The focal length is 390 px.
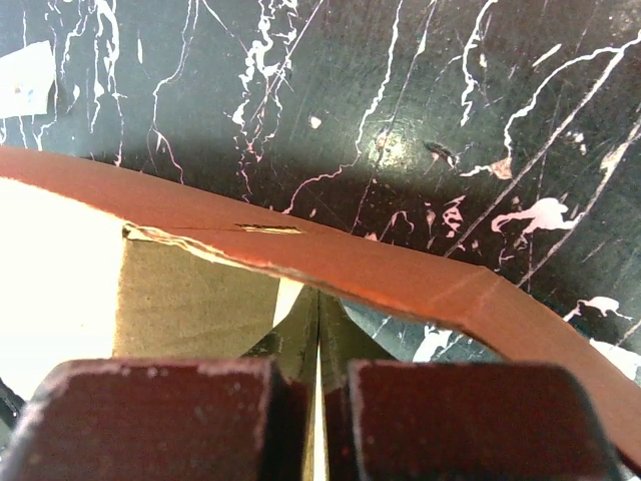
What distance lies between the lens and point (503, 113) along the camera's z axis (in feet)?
0.37

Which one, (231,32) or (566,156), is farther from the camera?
(231,32)

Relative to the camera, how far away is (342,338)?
9.2 centimetres

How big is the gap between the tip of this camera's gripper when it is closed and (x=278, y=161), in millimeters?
55

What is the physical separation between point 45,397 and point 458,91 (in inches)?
4.79

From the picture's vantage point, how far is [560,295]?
115 mm

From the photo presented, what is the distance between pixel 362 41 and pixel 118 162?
0.15 metres

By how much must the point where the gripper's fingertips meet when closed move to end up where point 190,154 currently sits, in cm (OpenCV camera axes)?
(-5.9, -6.1, 3.0)

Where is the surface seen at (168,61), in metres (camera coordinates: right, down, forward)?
(-0.070, -0.082, 0.174)

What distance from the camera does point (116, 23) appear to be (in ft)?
0.61

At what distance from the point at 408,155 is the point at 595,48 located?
2.19 inches

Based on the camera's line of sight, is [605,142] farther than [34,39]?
No

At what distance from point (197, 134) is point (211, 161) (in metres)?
0.01

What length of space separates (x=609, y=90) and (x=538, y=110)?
16 mm

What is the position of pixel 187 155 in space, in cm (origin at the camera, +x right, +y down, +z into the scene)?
(-6.3, -4.1, 18.0)

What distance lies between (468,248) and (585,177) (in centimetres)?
3.7

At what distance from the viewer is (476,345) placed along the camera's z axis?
0.13 meters

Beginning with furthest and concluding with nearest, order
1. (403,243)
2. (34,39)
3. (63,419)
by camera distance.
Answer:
(34,39), (403,243), (63,419)

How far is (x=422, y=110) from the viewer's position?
0.12 meters

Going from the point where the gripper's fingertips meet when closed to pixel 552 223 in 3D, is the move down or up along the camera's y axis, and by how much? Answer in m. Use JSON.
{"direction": "up", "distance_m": 0.025}

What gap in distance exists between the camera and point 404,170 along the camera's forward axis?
0.13 meters

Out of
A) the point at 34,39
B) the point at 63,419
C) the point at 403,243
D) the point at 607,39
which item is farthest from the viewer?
the point at 34,39

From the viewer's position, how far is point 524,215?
0.12m

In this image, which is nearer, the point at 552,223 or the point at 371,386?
the point at 371,386

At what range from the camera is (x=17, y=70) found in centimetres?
23.4

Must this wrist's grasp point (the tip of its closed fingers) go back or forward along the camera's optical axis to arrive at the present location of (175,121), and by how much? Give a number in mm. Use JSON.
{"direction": "forward", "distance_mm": 30}

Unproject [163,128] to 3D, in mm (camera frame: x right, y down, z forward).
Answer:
(-76, -55, 184)
